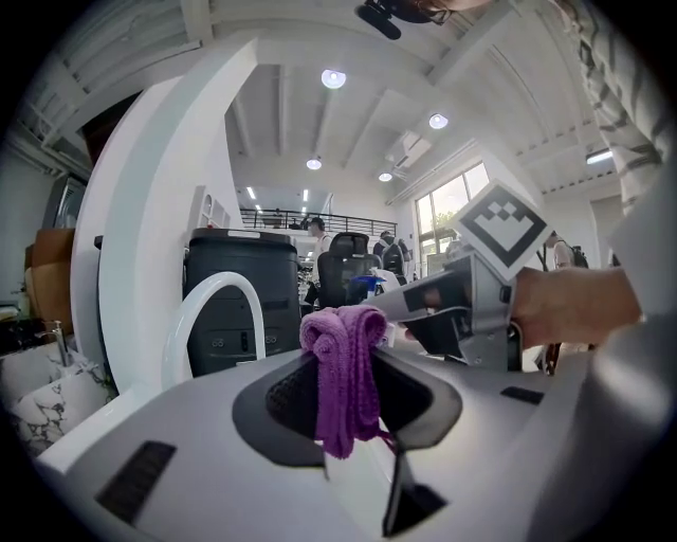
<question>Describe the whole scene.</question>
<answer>A wide fisheye view shows a gripper with a fuzzy purple cloth between its jaws. Behind it are a large dark bin, a black office chair and a few people in a white room with round ceiling lights. An arm reaches in from the right, near a black and white patterned marker.</answer>
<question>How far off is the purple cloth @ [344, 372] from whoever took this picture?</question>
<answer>3.4 inches.</answer>
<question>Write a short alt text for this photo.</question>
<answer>A fisheye view of a gripper holding a purple cloth in a bright, white indoor space.</answer>
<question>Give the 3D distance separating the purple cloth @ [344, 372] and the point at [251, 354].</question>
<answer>28.6 inches.</answer>
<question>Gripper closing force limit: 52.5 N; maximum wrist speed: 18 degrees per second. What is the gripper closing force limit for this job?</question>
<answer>The gripper closing force limit is 52.5 N.</answer>
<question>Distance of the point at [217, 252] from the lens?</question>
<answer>22.7 inches.</answer>
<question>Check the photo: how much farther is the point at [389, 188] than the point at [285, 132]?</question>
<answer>93.8 inches.</answer>
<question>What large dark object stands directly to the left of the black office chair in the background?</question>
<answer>A large dark bin</answer>
